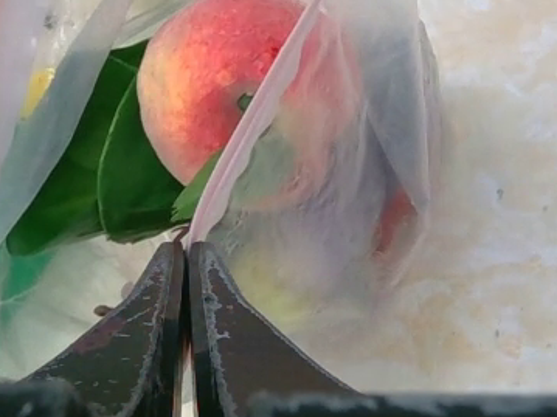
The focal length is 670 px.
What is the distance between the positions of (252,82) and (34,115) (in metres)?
0.06

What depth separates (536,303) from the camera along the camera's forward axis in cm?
37.6

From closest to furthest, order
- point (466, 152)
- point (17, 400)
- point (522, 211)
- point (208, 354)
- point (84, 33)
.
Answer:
point (17, 400) → point (208, 354) → point (84, 33) → point (522, 211) → point (466, 152)

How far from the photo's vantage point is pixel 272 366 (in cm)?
8.4

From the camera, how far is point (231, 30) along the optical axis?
0.19 metres

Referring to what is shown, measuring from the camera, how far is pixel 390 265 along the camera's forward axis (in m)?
0.41

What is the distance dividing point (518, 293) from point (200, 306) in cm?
31.1

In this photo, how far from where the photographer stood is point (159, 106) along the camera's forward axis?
7.64 inches

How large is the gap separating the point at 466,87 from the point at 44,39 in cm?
32.6

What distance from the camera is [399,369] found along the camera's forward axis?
38.2 cm

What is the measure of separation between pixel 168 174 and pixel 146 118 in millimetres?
21

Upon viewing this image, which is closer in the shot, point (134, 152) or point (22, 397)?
point (22, 397)

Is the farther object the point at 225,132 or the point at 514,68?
the point at 514,68

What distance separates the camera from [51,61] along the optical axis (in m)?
0.18

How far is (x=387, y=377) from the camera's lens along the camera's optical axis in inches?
15.05

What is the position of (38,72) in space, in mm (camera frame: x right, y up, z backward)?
(-68, 38, -181)

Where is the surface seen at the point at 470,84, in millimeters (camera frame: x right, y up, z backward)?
(124, 81, -446)

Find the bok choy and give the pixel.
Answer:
[93, 166]
